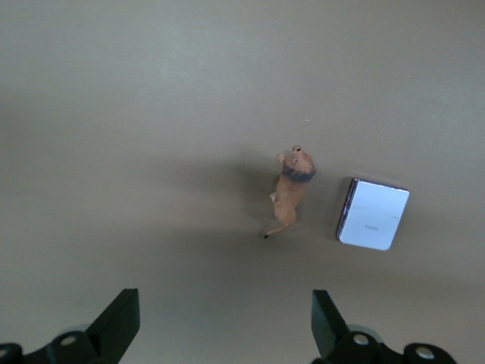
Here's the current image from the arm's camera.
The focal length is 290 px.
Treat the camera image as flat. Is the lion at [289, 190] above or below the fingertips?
above
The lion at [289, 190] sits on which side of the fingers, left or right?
right
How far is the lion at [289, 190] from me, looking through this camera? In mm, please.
324 mm
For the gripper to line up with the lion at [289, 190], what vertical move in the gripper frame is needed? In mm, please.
up 42 mm
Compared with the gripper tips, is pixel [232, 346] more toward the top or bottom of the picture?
bottom
